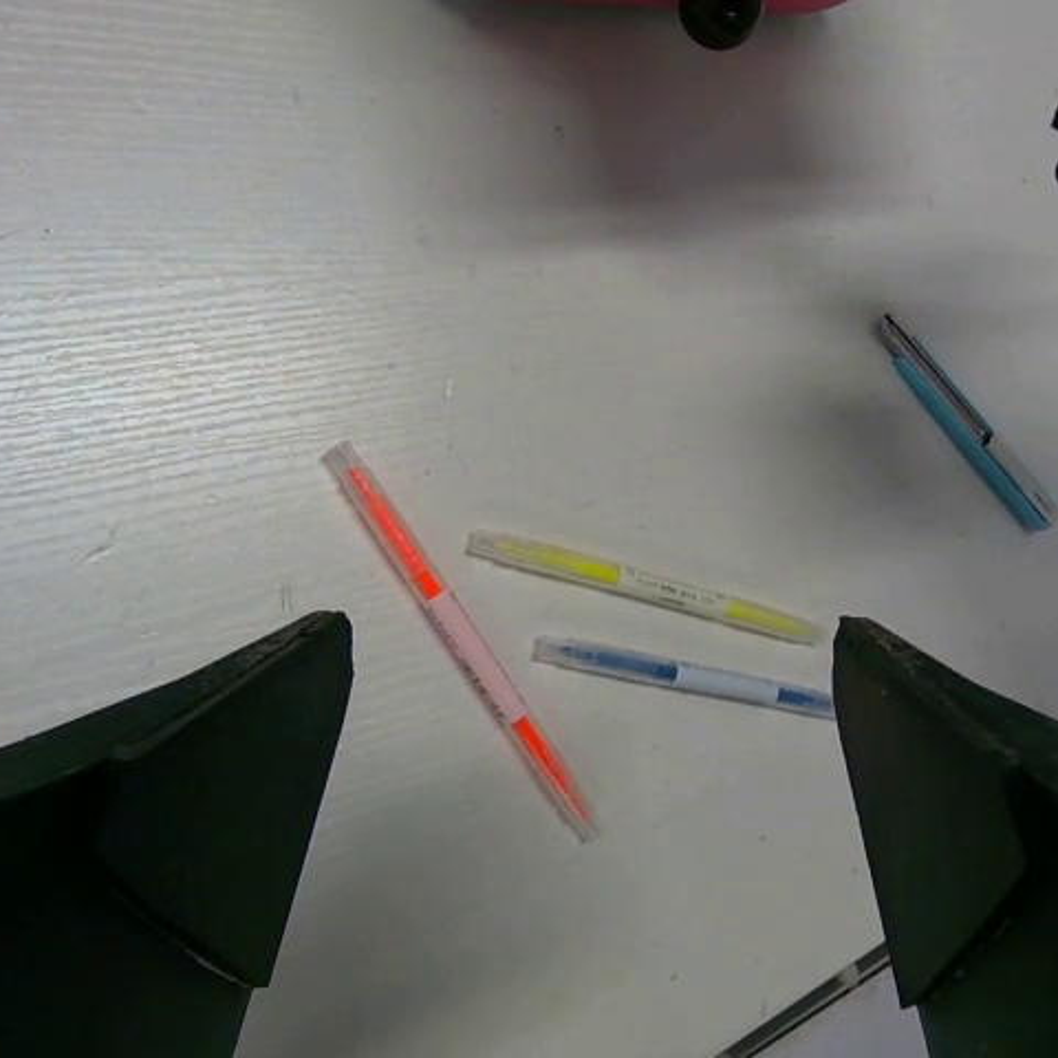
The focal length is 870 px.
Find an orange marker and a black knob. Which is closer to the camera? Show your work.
Orange marker: pixel (362, 490), depth: about 25.9 cm
Black knob: pixel (719, 34), depth: about 30.4 cm
Compare the depths: 25.9 < 30.4
Closer: orange marker
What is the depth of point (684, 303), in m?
0.332
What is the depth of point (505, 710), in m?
0.277
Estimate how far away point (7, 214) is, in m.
0.221
